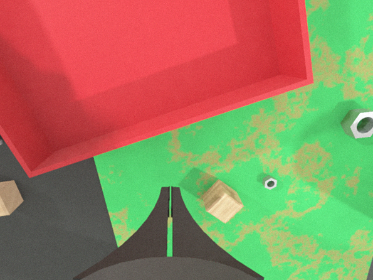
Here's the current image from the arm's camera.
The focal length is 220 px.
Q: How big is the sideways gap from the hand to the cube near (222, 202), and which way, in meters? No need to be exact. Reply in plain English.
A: The side offset from the fingertips to the cube near (222, 202) works out to 0.04 m to the right.
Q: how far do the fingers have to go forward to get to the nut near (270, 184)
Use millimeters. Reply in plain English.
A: The axial distance from the jaws to the nut near (270, 184) is 35 mm.
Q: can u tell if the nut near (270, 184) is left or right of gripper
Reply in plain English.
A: The lateral correction needed for the nut near (270, 184) is to the right.
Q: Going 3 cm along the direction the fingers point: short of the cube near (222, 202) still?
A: no
